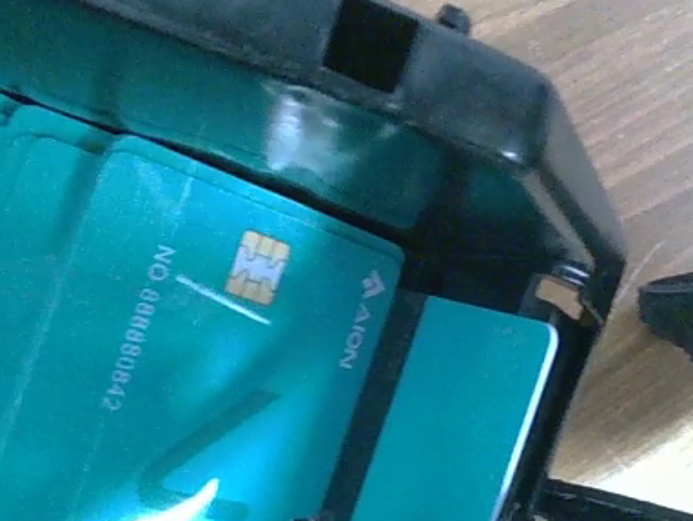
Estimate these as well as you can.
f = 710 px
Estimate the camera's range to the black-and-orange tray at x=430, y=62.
~6.1cm
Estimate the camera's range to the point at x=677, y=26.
~15.1cm
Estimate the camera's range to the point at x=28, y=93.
~10.8cm
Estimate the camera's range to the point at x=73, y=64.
~8.1cm
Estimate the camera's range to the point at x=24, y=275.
~11.0cm
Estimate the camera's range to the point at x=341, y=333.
~12.2cm
